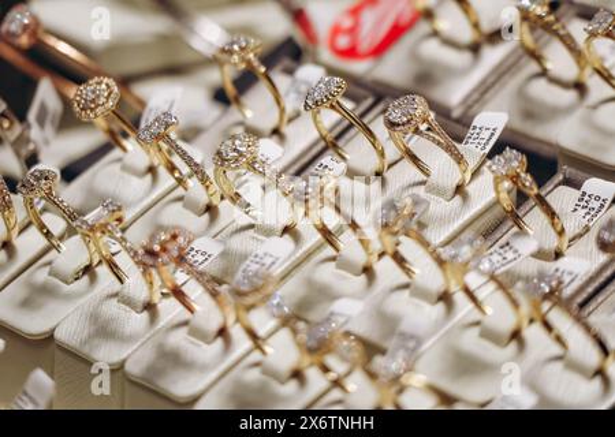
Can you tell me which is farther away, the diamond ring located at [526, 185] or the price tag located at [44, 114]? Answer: The farther one is the price tag.
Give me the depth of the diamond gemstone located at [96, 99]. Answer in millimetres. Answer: Close to 475 mm.
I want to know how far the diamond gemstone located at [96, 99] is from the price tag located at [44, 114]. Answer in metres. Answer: Around 0.035 m.
